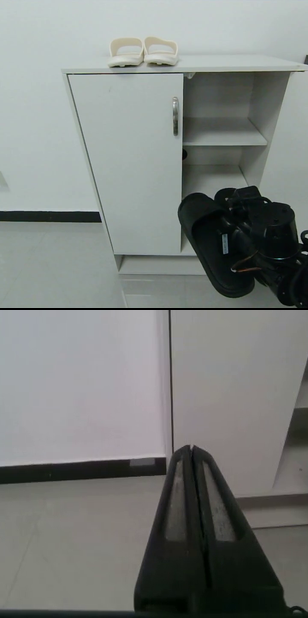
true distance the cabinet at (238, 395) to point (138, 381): 32.9 cm.
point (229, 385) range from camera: 50.7 cm.
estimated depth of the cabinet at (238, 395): 51.9 cm.
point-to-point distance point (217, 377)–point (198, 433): 12.0 cm.
